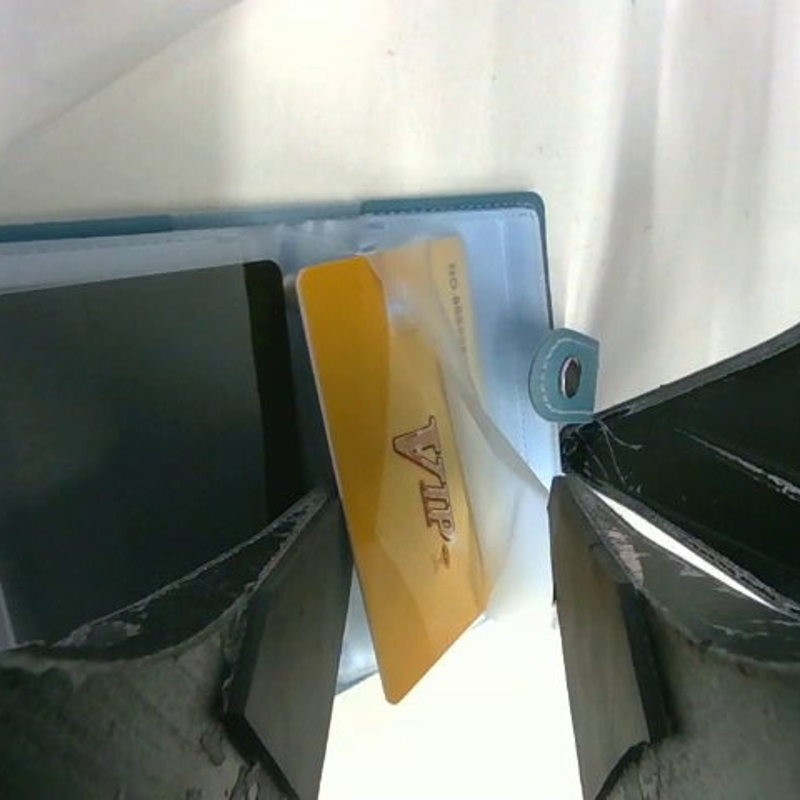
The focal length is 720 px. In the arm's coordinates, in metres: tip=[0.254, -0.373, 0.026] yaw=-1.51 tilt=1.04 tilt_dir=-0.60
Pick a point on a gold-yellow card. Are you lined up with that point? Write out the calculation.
Gold-yellow card: pixel (390, 429)
Where the gripper would land if it went straight down: (438, 490)
Offset right in the picture ≈ -0.013 m
Offset up in the picture ≈ 0.014 m
Picture right, in the arm's axes = (cos(yaw), sin(yaw)) = (cos(-1.51), sin(-1.51)) = (0.061, -0.998)
Picture up, in the arm's axes = (-sin(yaw), cos(yaw)) = (0.998, 0.061)
Move = offset right × picture right + offset up × picture up = -0.013 × (0.061, -0.998) + 0.014 × (0.998, 0.061) = (0.013, 0.014) m
Goal = tip + move = (0.254, -0.373) + (0.013, 0.014) = (0.267, -0.359) m
Length of the move = √(0.013² + 0.014²) = 0.019 m
Lined up (within 0.02 m)? 0.019 < 0.02, so yes
